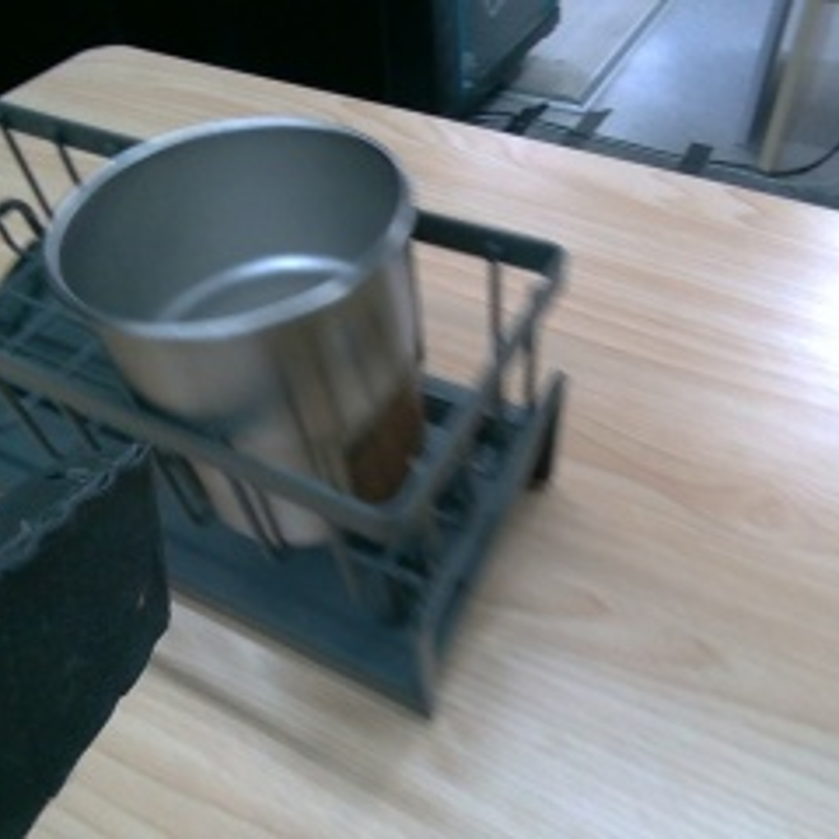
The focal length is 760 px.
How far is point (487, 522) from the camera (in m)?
0.225
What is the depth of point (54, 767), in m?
0.067
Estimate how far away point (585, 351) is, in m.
0.313
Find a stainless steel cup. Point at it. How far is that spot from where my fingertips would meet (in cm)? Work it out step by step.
Where the fingertips would meet: pixel (530, 463), depth ≈ 11.2 cm
Stainless steel cup: pixel (228, 246), depth ≈ 20.5 cm
Forward = object depth - fingertip depth = 20.5 - 11.2 = 9.3 cm
Right of the fingertips ≈ -7.4 cm
Down from the fingertips ≈ -5.3 cm
Total distance = √(forward² + right² + down²) = √(9.3² + (-7.4)² + (-5.3)²) = 13.0 cm
